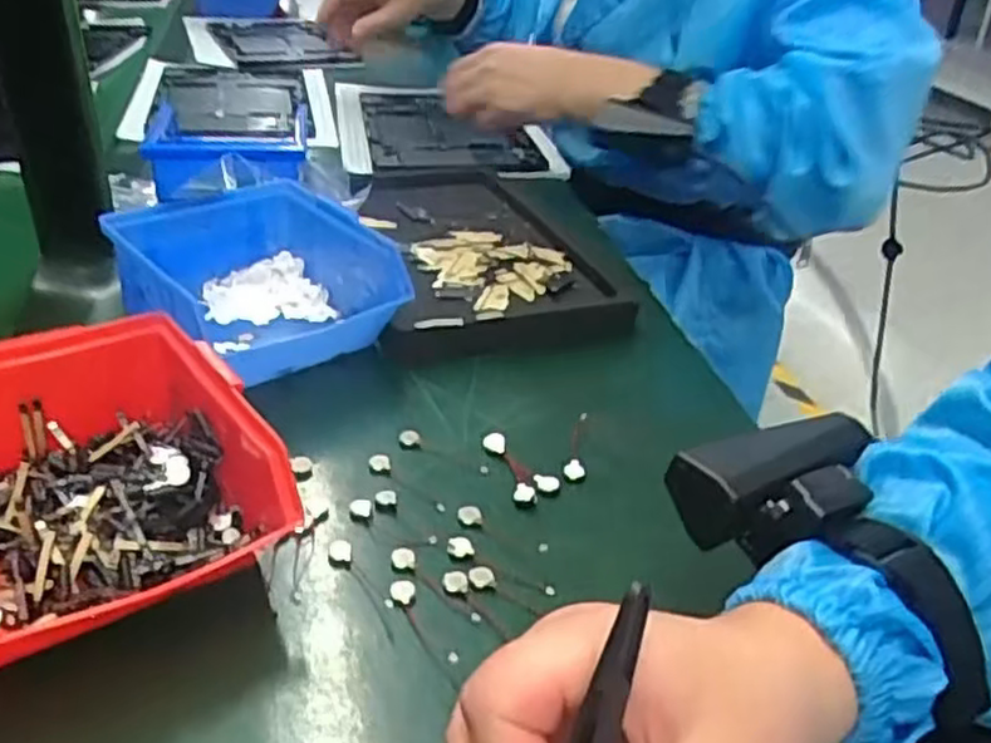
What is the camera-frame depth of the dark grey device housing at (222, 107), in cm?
89.7
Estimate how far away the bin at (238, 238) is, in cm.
48.7
